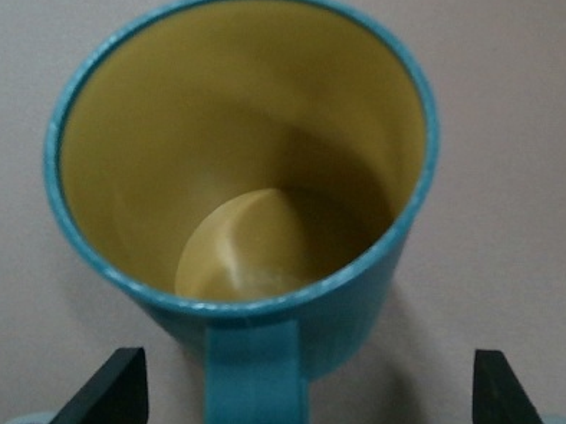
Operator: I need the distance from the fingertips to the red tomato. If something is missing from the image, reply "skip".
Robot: skip
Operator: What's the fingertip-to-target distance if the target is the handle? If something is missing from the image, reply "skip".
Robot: 6.3 cm in a straight line.
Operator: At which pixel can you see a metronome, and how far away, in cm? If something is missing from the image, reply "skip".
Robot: skip
